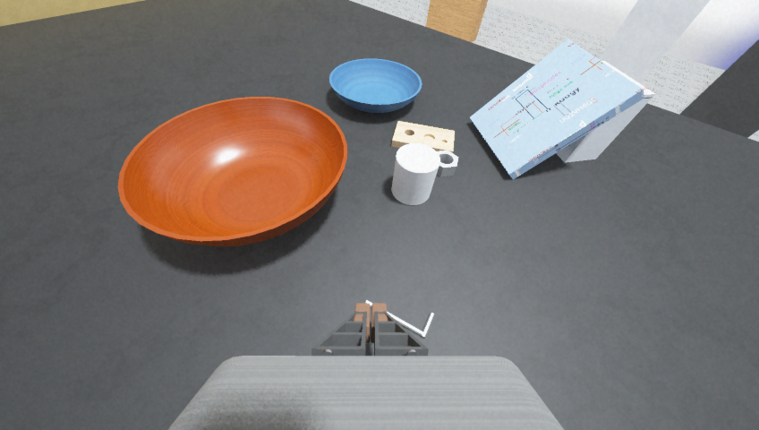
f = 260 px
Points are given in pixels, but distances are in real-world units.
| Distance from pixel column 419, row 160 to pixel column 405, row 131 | 0.102 metres |
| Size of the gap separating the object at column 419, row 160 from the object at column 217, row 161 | 0.043 metres |
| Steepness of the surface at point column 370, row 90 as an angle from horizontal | 0 deg |
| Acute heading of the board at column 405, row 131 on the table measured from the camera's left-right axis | 12 deg |
